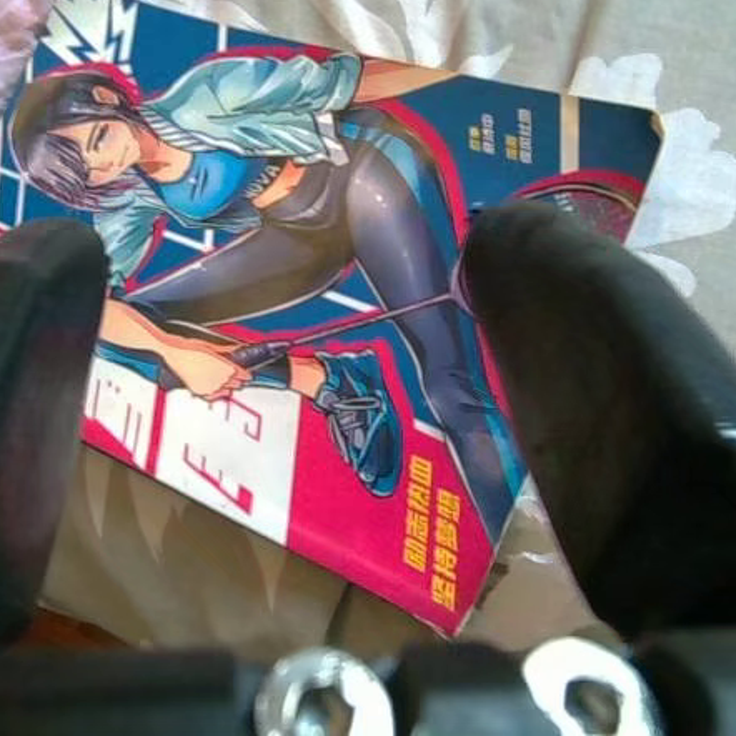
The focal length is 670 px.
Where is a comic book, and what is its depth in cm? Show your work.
Pixel: (280, 193)
Edge pixels: (173, 486), (383, 61)
Size in pixels = sqrt((383 - 173)**2 + (486 - 61)**2) = 474 px
Physical size ~ 14.7 cm
Distance from the camera = focal length * physical size / size in pixels = 670 * 14.7 / 474 = 20.8 cm
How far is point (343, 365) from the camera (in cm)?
19.4
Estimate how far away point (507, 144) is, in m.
0.192
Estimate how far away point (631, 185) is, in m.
0.178
